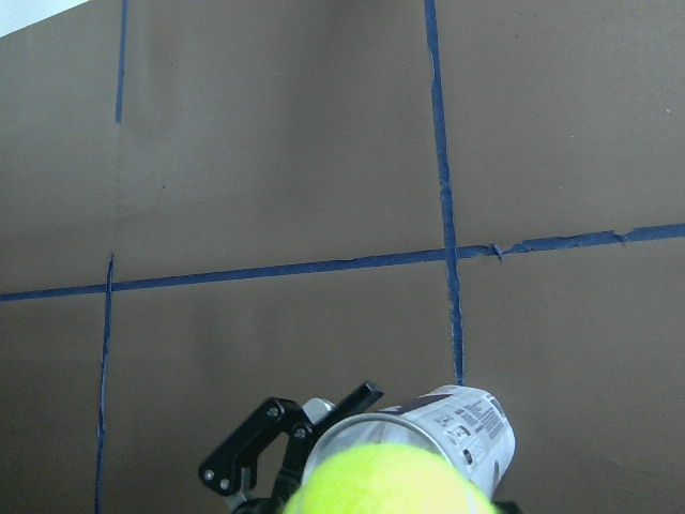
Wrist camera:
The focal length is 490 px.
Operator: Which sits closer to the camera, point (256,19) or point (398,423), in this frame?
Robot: point (398,423)
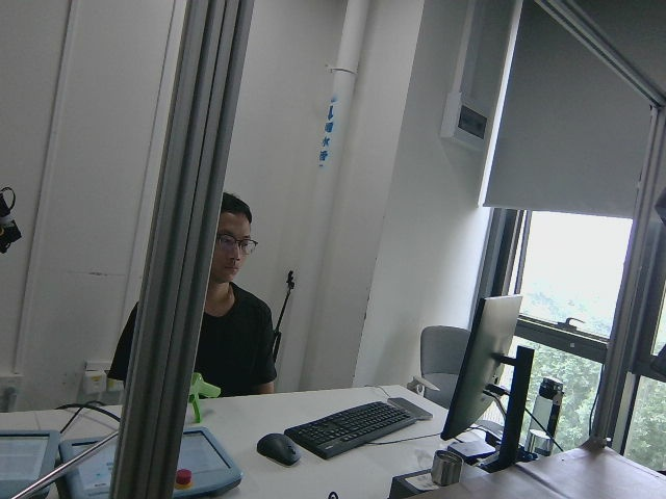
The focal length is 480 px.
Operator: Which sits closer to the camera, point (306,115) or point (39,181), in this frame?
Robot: point (39,181)
